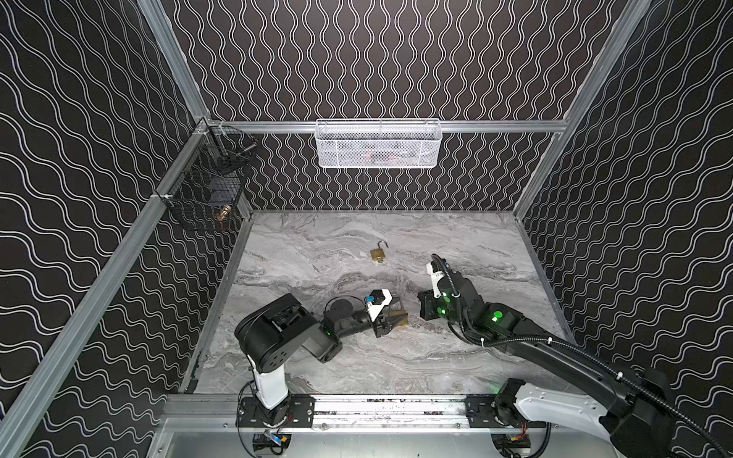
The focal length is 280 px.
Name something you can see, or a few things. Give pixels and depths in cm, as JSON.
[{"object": "aluminium base rail", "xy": [335, 416], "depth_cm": 75.9}]
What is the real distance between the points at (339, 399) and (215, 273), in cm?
62.2
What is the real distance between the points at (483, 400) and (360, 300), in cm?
45.5
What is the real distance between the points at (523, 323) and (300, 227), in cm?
88.7
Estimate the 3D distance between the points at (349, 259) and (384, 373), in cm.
42.0
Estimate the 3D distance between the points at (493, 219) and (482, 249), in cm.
17.3
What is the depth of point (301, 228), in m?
1.175
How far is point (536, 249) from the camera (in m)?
1.157
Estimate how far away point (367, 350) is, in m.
0.863
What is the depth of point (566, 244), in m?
0.966
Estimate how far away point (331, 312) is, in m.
0.697
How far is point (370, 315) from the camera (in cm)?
76.6
